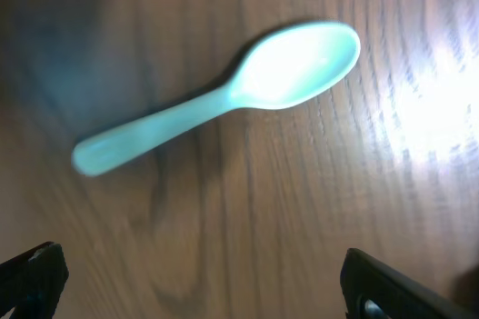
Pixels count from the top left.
To face the white plastic utensil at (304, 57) head-on, the hand should translate 0.047 m to the right and 0.059 m up.
The white plastic utensil lies ahead of the gripper tips, along the gripper axis, by 0.068 m.
